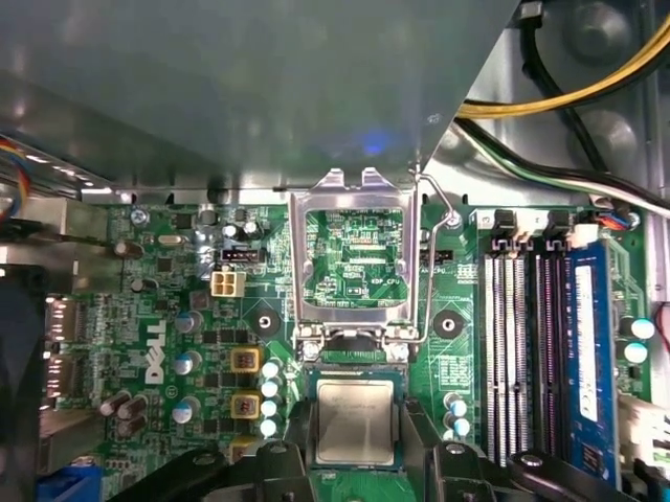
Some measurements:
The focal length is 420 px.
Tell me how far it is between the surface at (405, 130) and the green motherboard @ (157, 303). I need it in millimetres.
125 millimetres.
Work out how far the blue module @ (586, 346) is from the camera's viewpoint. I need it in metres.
0.145 metres.
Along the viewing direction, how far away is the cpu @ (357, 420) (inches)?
6.4 inches.
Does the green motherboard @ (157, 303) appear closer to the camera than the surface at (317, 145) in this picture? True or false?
False.
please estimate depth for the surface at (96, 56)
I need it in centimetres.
8.2 centimetres.
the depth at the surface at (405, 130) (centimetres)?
11.7 centimetres.
